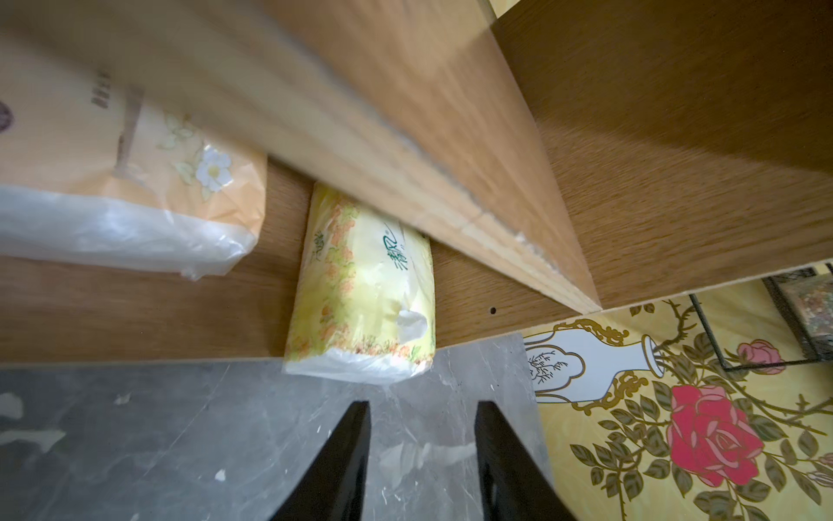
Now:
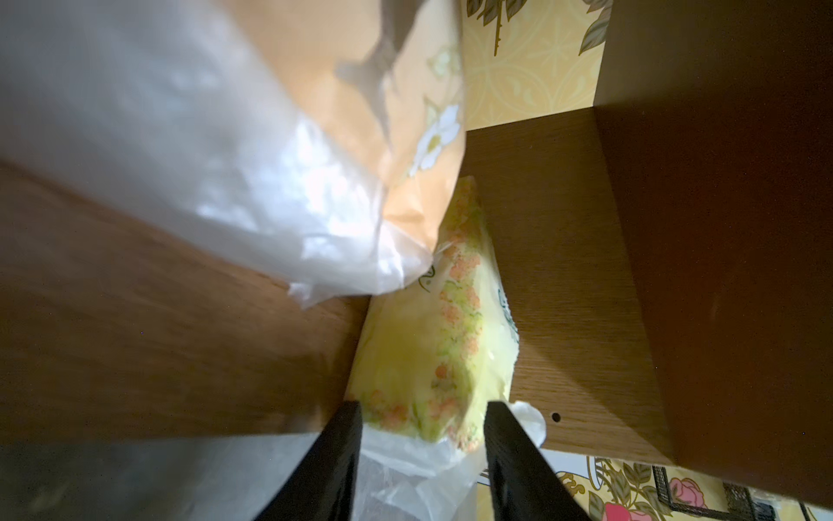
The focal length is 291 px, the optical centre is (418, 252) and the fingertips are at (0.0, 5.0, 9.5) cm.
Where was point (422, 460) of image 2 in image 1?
[334, 368]
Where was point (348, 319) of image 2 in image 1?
[284, 287]
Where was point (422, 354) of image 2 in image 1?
[315, 304]
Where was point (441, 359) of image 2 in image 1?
[325, 303]
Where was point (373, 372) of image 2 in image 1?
[296, 326]
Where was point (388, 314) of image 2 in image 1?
[304, 285]
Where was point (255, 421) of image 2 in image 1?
[216, 351]
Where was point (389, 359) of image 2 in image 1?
[302, 315]
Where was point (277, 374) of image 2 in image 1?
[224, 326]
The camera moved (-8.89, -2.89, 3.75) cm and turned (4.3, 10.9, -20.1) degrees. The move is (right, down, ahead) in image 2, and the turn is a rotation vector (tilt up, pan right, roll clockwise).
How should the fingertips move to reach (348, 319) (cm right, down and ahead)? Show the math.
Same point in image 1: (284, 287)
Lens distortion: small
Corrected for the turn = (284, 287) rotated by (-4.3, -10.9, 20.1) degrees = (201, 249)
Parallax in x = 201 - 348 = -147 px
Pixels from centre = 201 - 418 = -217 px
Depth = (focal length * move right - pixels from centre * move ahead) / parallax = (291 * (-8.89) - (-217) * 3.75) / (-147) = (-2586.99 - (-813.75)) / (-147) = -1773.24 / (-147) = 12.1 cm
Right of the camera: about -2.9 cm
Down from the camera: about 2.6 cm
From the fingertips = (right, down, depth) - fingertips = (-2.9, 2.6, 12.1) - (0.0, 5.0, 9.5) = (-2.9, -2.4, 2.6) cm
If I closed now, would that point be between the fingertips? no
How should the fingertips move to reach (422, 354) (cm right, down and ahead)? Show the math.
Same point in image 1: (315, 304)
Lens distortion: small
Corrected for the turn = (315, 304) rotated by (-4.3, -10.9, 20.1) degrees = (229, 279)
Parallax in x = 229 - 422 = -193 px
Pixels from centre = 229 - 418 = -189 px
Depth = (focal length * move right - pixels from centre * move ahead) / parallax = (291 * (-8.89) - (-189) * 3.75) / (-193) = (-2586.99 - (-708.75)) / (-193) = -1878.24 / (-193) = 9.7 cm
Right of the camera: about 0.1 cm
Down from the camera: about 3.2 cm
From the fingertips = (right, down, depth) - fingertips = (0.1, 3.2, 9.7) - (0.0, 5.0, 9.5) = (0.1, -1.8, 0.2) cm
If I closed now, would that point be between the fingertips? maybe
